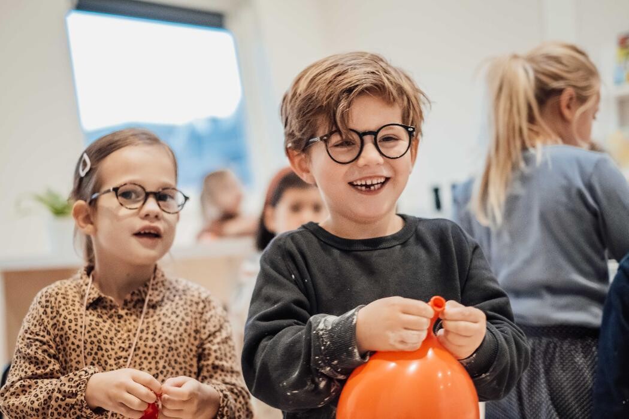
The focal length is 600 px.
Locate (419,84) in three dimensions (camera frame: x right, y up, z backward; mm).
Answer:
(222, 267, -1276)

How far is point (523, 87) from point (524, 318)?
27.2 inches

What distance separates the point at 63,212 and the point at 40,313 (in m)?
1.76

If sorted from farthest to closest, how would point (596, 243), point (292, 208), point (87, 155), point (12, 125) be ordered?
point (12, 125), point (292, 208), point (596, 243), point (87, 155)

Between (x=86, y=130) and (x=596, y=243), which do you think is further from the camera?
(x=86, y=130)

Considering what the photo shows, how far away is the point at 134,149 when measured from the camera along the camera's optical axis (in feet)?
4.23

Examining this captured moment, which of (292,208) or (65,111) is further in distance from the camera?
(65,111)

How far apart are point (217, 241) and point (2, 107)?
1530 millimetres

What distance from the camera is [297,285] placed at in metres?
1.06

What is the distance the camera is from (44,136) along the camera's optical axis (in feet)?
12.1

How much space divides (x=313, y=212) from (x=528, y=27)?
2.53 metres

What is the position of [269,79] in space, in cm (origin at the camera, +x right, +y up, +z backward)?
(-35, 102, -473)

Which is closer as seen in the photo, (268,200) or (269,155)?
(268,200)

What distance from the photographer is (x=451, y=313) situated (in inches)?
34.6

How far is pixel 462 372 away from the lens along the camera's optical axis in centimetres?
90

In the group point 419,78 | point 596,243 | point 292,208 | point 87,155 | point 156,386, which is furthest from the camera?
point 419,78

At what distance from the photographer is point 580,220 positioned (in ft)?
5.31

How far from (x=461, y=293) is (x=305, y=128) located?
0.41m

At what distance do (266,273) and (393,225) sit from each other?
0.87 ft

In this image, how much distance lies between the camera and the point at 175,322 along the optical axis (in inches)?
49.5

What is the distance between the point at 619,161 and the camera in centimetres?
302

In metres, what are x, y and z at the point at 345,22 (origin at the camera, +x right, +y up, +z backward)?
(0.26, 1.53, -4.89)

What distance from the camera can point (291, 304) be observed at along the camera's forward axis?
3.31 ft
